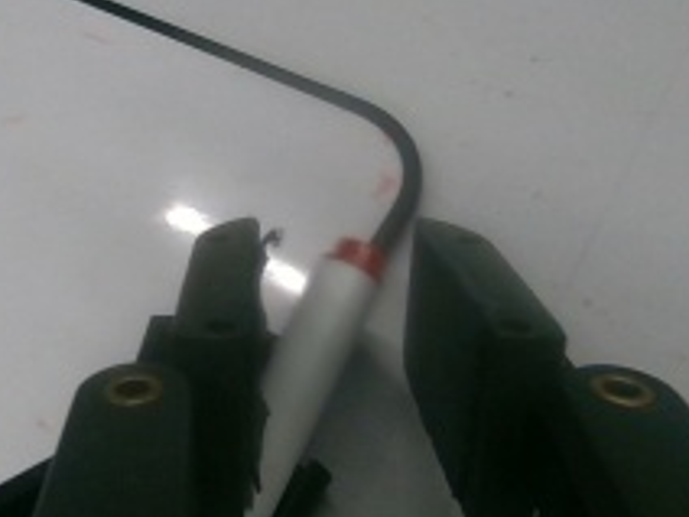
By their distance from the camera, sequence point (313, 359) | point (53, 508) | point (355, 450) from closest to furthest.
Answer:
point (53, 508), point (313, 359), point (355, 450)

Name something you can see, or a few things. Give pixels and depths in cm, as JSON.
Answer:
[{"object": "white marker", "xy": [323, 343], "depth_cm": 9.1}]

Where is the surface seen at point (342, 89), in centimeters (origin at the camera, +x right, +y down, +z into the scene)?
(-0.1, -3.6, 14.9)

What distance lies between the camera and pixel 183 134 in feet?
0.460

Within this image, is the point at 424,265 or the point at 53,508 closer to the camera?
the point at 53,508

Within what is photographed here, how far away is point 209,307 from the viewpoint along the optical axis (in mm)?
77

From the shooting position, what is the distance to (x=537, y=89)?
14.8 centimetres

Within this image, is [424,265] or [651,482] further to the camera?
[424,265]

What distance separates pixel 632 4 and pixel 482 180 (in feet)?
0.194

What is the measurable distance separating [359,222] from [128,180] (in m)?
0.046

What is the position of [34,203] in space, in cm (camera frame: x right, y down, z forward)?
(-6.0, -1.1, 13.2)

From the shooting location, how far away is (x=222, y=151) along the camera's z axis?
0.452 ft

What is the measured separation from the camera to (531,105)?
146 millimetres

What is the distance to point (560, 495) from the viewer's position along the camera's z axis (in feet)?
0.226

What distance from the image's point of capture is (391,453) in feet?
0.364

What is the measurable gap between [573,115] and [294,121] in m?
0.055

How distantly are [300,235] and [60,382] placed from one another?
0.048 meters

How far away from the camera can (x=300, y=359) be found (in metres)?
0.090
